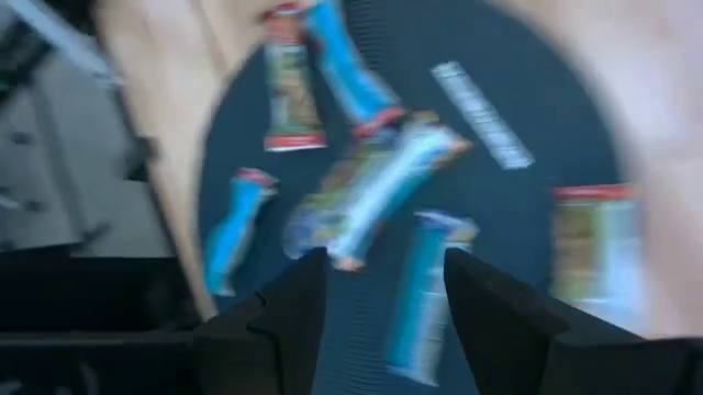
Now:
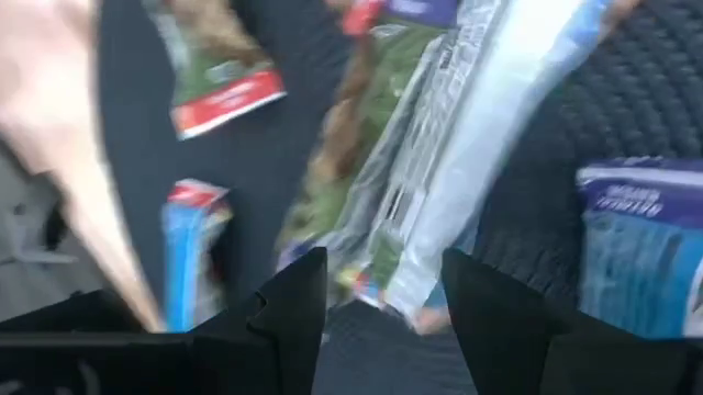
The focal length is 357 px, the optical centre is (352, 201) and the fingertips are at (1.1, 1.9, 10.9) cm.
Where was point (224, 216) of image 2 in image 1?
[273, 192]
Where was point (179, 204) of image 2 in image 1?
[250, 179]
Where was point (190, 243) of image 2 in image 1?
[253, 199]
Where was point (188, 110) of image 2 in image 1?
[274, 139]
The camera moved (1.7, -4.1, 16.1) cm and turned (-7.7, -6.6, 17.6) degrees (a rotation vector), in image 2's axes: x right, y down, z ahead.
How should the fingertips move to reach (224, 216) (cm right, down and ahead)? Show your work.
Match in image 1: (273, 192)
Lens distortion: small
Corrected for the turn = (273, 192) rotated by (7.7, 6.6, -17.6) degrees = (308, 163)
Disparity in x = 308 - 224 = 84 px
Pixels from centre = 308 - 352 = -44 px
Depth = (focal length * move right - pixels from centre * move ahead) / disparity = (357 * 1.7 - (-44) * 16.1) / 84 = (606.9 - (-708.4)) / 84 = 1315.3 / 84 = 15.7 cm
Right of the camera = (x - centre x) * depth / focal length = (224 - 352) * 15.7 / 357 = -5.6 cm
Down from the camera = (y - centre y) * depth / focal length = (216 - 201) * 15.7 / 357 = 0.7 cm
From the fingertips = (right, down, depth) - fingertips = (-5.6, 0.7, 15.7) - (1.1, 1.9, 10.9) = (-6.7, -1.2, 4.8) cm
Between the fingers? no
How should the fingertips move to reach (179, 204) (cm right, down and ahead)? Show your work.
Match in image 1: (250, 179)
Lens distortion: small
Corrected for the turn = (250, 179) rotated by (7.7, 6.6, -17.6) degrees = (283, 158)
Disparity in x = 283 - 179 = 104 px
Pixels from centre = 283 - 352 = -69 px
Depth = (focal length * move right - pixels from centre * move ahead) / disparity = (357 * 1.7 - (-69) * 16.1) / 104 = (606.9 - (-1110.9)) / 104 = 1717.8 / 104 = 16.5 cm
Right of the camera = (x - centre x) * depth / focal length = (179 - 352) * 16.5 / 357 = -8.0 cm
Down from the camera = (y - centre y) * depth / focal length = (204 - 201) * 16.5 / 357 = 0.1 cm
From the fingertips = (right, down, depth) - fingertips = (-8.0, 0.1, 16.5) - (1.1, 1.9, 10.9) = (-9.1, -1.8, 5.6) cm
Between the fingers? no
